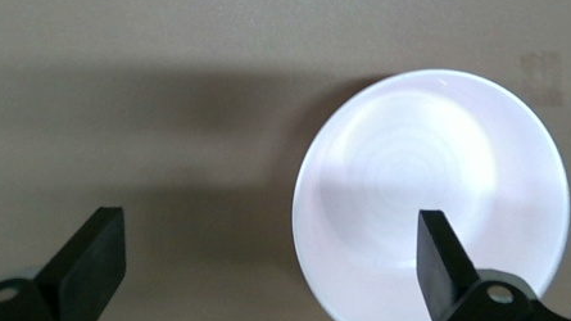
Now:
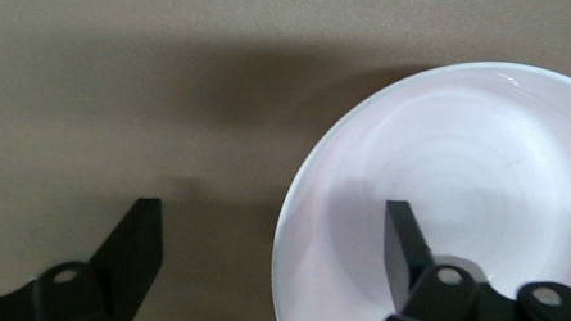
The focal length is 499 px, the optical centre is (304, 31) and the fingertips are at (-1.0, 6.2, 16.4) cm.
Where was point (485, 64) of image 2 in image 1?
[428, 72]
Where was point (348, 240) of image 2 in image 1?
[334, 207]
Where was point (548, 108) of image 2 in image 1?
[472, 101]
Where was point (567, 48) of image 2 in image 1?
[484, 58]
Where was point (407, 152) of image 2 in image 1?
[375, 138]
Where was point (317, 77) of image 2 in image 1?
[307, 86]
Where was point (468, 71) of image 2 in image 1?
[417, 77]
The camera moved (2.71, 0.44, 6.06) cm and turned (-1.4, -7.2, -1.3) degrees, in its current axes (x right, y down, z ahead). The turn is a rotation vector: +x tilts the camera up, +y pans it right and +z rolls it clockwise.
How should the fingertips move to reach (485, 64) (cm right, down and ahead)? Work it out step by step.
Same point in image 1: (428, 72)
Lens distortion: small, but the shift is too small to rely on once the turn is undone
Estimated depth: about 14.9 cm
Right of the camera = (x - centre x) * depth / focal length = (485 - 304) * 14.9 / 499 = 5.4 cm
Down from the camera = (y - centre y) * depth / focal length = (64 - 31) * 14.9 / 499 = 1.0 cm
Offset = (right, down, depth) - fingertips = (5.4, 1.0, 14.9) - (-1.0, 6.2, 16.4) = (6.4, -5.2, -1.5) cm
Between the fingers? no
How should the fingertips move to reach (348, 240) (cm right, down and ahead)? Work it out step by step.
Same point in image 1: (334, 207)
Lens distortion: small
With the camera's turn undone = (334, 207) rotated by (1.4, 7.2, 1.3) degrees = (393, 197)
Parallax in x = 393 - 348 = 45 px
Pixels from centre = 393 - 304 = 89 px
Depth = (focal length * move right - pixels from centre * move ahead) / parallax = (499 * 2.71 - 89 * 6.06) / 45 = (1352.29 - 539.34) / 45 = 812.95 / 45 = 18.1 cm
Right of the camera = (x - centre x) * depth / focal length = (348 - 304) * 18.1 / 499 = 1.6 cm
Down from the camera = (y - centre y) * depth / focal length = (240 - 31) * 18.1 / 499 = 7.6 cm
Offset = (right, down, depth) - fingertips = (1.6, 7.6, 18.1) - (-1.0, 6.2, 16.4) = (2.6, 1.4, 1.7) cm
Between the fingers? maybe
